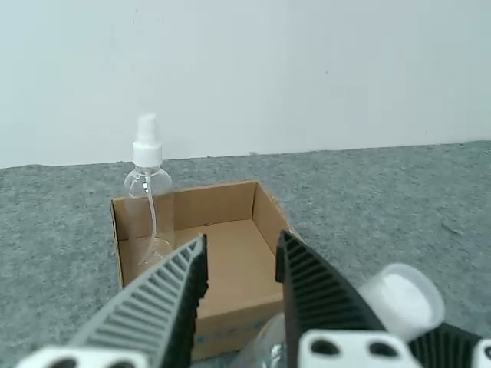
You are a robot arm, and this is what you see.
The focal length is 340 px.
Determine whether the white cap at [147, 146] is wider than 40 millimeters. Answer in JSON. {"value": false}
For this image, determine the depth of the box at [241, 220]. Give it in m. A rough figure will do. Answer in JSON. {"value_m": 0.40}
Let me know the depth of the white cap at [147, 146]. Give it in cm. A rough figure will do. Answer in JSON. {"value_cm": 27}
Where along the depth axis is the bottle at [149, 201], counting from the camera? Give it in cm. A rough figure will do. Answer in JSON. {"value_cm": 30}
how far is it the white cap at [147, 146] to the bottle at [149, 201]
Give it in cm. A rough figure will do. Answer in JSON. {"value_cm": 5}
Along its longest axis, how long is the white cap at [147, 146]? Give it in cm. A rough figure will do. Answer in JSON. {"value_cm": 4}
